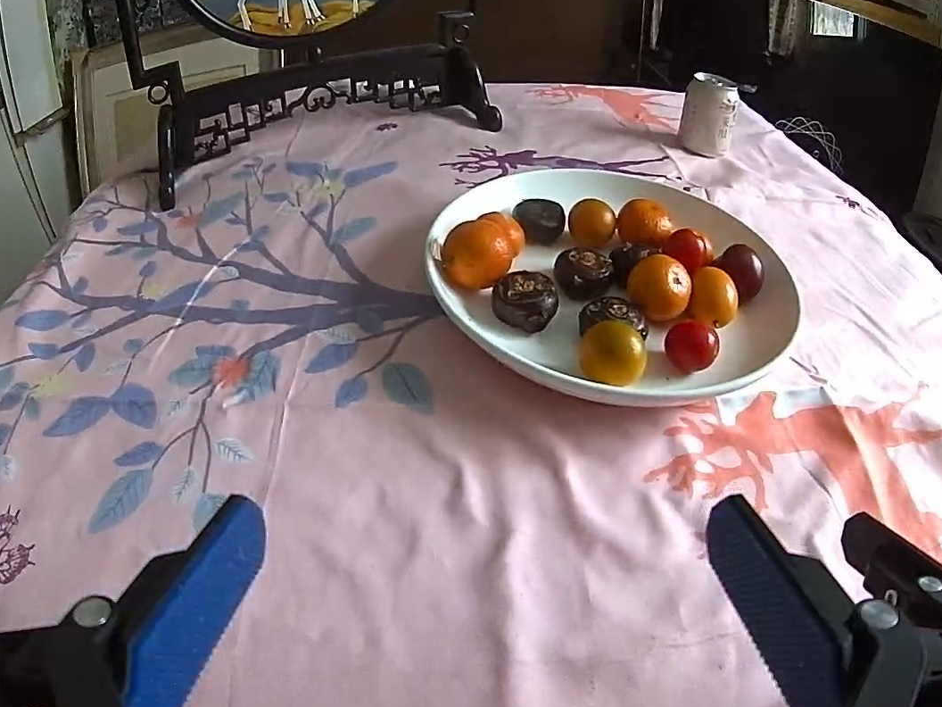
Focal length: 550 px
(1) teleop here, will the orange at (659,285) fit between the pads at 2 cm open? Reply YES or NO.
Solution: NO.
